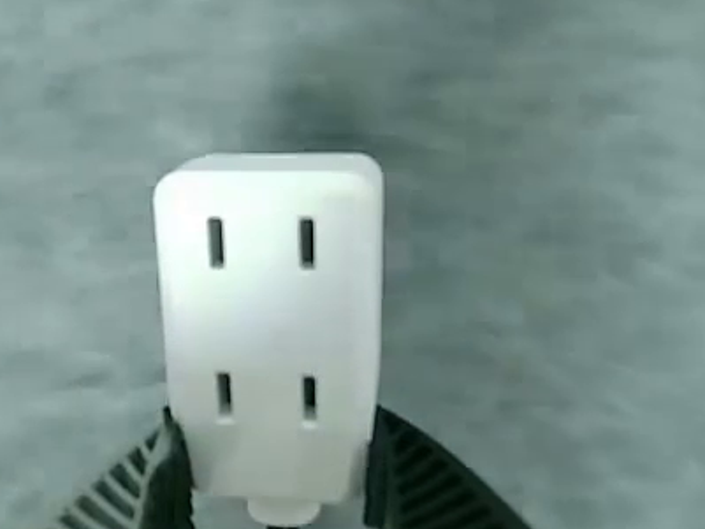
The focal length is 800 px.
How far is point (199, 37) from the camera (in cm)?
13.8
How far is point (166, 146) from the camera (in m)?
0.14
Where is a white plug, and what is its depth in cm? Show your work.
Position in the image: (268, 238)
Opposite edges: (164, 340), (380, 340)
Size in pixels = 380 - 164 = 216 px
True size ≈ 3.0 cm
Depth = focal length * true size / size in pixels = 800 * 3.0 / 216 = 11.1 cm
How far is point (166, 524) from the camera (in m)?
0.10
